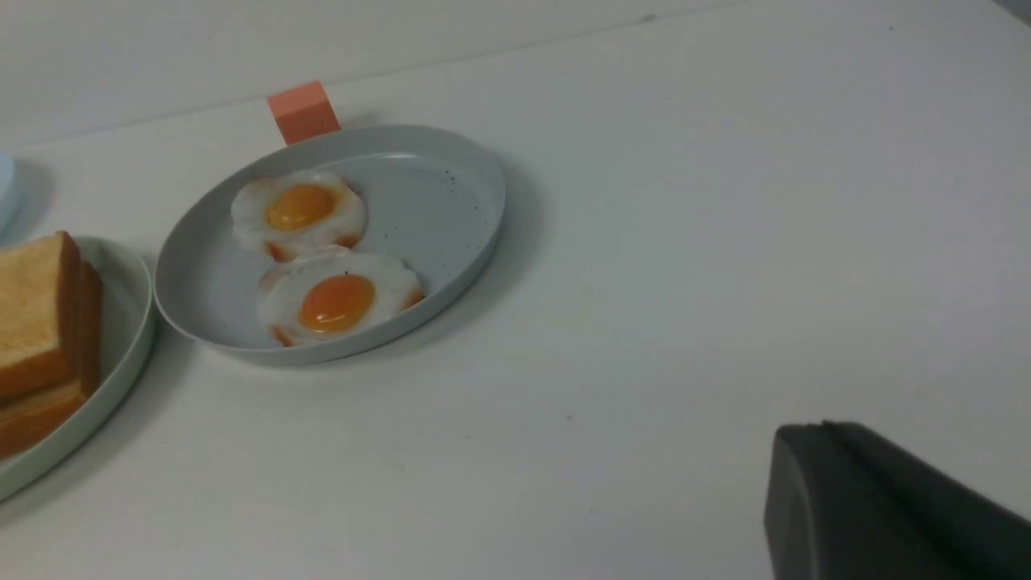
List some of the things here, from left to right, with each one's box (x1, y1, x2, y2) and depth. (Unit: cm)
- light green plate: [0, 236, 155, 500], 38.2 cm
- toast bread slice: [0, 263, 102, 459], 31.9 cm
- toast bread slice: [0, 231, 81, 401], 35.5 cm
- light blue dish: [0, 152, 18, 235], 47.9 cm
- gray round plate: [155, 126, 505, 365], 41.8 cm
- fried egg: [230, 170, 366, 262], 41.2 cm
- fried egg: [257, 246, 423, 346], 35.9 cm
- orange block: [267, 81, 341, 145], 45.4 cm

